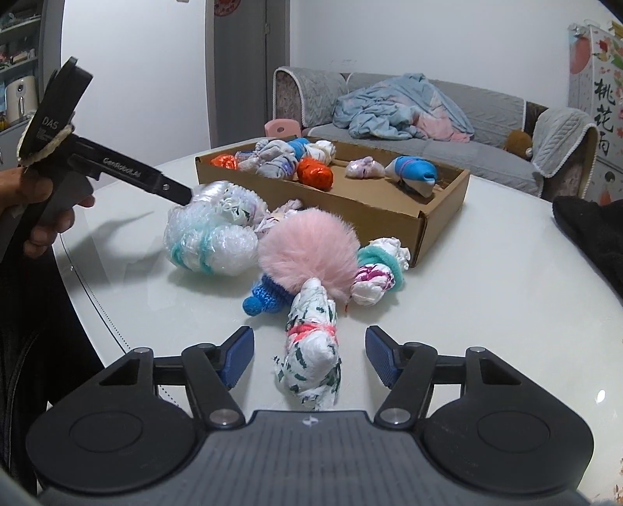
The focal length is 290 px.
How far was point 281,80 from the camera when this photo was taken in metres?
1.330

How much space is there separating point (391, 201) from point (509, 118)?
61.18 inches

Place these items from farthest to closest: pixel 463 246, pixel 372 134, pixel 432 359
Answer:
pixel 372 134
pixel 463 246
pixel 432 359

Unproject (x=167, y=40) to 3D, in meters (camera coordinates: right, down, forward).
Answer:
(-0.734, -1.173, 1.031)

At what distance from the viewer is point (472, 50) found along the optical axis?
1.201 meters

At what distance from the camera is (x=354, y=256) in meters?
0.179

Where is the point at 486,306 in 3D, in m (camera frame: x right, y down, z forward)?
(0.140, 0.032, 0.196)

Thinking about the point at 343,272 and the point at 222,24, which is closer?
the point at 343,272

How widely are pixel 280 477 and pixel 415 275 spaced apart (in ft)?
0.705

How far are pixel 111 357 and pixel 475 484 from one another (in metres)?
0.206

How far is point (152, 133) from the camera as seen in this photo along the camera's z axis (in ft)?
3.999

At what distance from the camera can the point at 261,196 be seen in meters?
0.314

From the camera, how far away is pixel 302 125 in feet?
4.675

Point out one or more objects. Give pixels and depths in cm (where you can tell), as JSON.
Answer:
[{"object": "pink fluffy pompom", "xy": [308, 249], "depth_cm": 16.8}, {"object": "black cloth", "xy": [592, 234]}, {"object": "red band", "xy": [313, 331]}, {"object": "shallow cardboard box", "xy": [437, 229]}]

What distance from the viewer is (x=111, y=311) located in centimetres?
19.3

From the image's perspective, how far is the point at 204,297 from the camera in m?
0.210

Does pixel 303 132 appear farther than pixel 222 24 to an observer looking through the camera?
No

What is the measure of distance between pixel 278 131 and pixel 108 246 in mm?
1161
